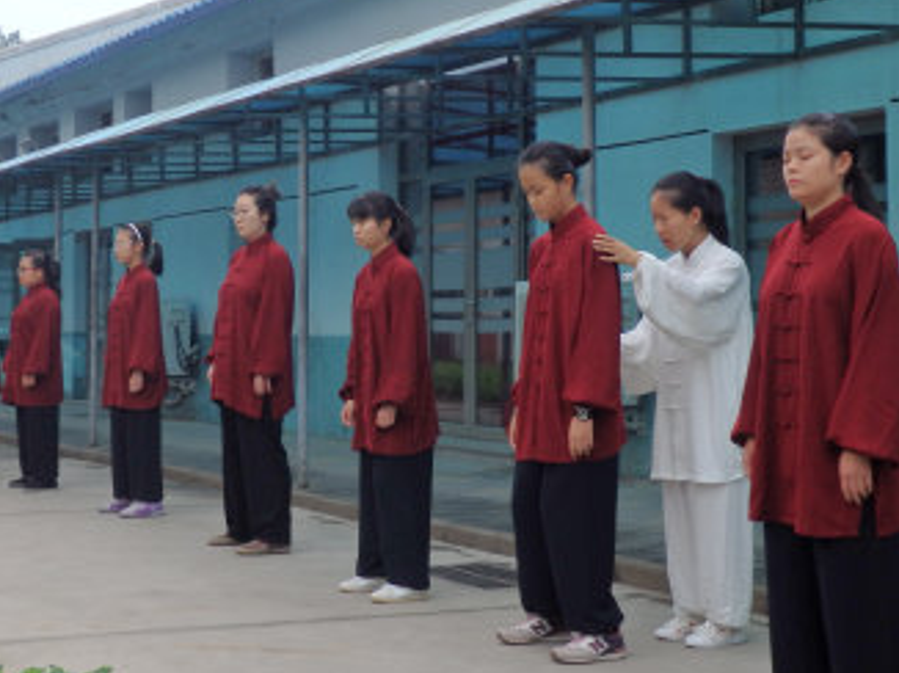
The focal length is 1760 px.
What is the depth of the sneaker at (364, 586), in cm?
712.2
